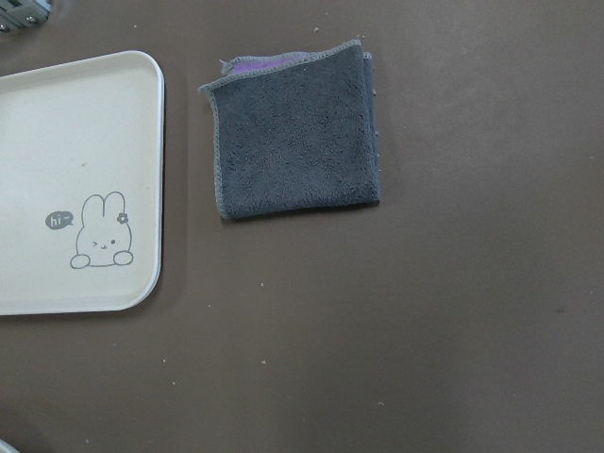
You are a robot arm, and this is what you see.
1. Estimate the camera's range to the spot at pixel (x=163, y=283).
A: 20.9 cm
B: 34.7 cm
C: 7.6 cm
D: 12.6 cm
B
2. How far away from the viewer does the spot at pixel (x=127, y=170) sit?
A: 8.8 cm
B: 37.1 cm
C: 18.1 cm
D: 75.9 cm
B
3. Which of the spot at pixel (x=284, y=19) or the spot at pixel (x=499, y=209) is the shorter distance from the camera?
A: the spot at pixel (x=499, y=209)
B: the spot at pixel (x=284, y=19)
A
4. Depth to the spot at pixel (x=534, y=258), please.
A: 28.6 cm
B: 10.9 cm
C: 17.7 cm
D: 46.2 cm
A
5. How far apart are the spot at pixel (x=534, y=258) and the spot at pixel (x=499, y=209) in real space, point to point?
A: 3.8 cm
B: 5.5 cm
A
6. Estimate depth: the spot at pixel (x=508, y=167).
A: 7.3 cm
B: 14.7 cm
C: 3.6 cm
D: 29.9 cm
D
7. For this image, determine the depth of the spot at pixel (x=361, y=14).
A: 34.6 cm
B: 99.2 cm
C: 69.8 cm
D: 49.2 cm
A
